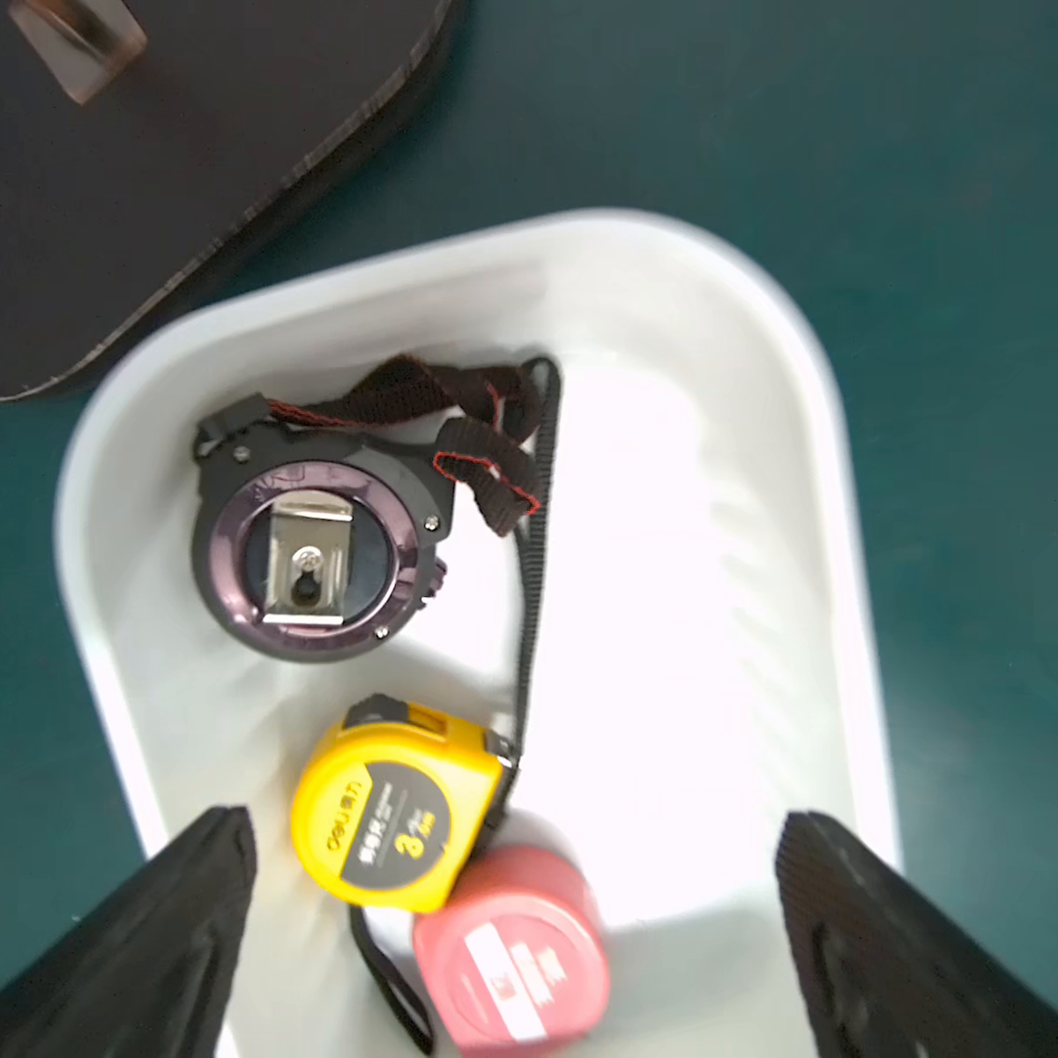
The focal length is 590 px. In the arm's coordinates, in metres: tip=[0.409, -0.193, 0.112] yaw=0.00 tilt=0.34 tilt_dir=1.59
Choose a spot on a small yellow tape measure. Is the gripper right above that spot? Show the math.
Small yellow tape measure: pixel (399, 780)
Where the gripper would land: (520, 645)
Error right in the picture ≈ -0.034 m
Error up in the picture ≈ -0.029 m
Picture right, in the arm's axes = (cos(yaw), sin(yaw)) = (cos(0.00), sin(0.00)) = (1.000, 0.000)
Picture up, in the arm's axes = (-sin(yaw), cos(yaw)) = (0.000, 1.000)
Move = error right × picture right + error up × picture up = -0.034 × (1.000, 0.000) + (-0.029) × (0.000, 1.000) = (-0.034, -0.029) m
Goal = tip + move = (0.409, -0.193) + (-0.034, -0.029) = (0.375, -0.222) m
Distance to move = √((-0.034)² + (-0.029)²) = 0.045 m
Lined up (within 0.02 m)? 0.045 ≥ 0.02, so no
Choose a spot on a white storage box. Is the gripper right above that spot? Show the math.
White storage box: pixel (705, 685)
Where the gripper would land: (520, 645)
Error right in the picture ≈ 0.059 m
Error up in the picture ≈ -0.013 m
Picture right, in the arm's axes = (cos(yaw), sin(yaw)) = (cos(0.00), sin(0.00)) = (1.000, 0.000)
Picture up, in the arm's axes = (-sin(yaw), cos(yaw)) = (0.000, 1.000)
Move = error right × picture right + error up × picture up = 0.059 × (1.000, 0.000) + (-0.013) × (0.000, 1.000) = (0.059, -0.013) m
Goal = tip + move = (0.409, -0.193) + (0.059, -0.013) = (0.468, -0.206) m
Distance to move = √(0.059² + (-0.013)²) = 0.060 m
Lined up (within 0.02 m)? 0.060 ≥ 0.02, so no
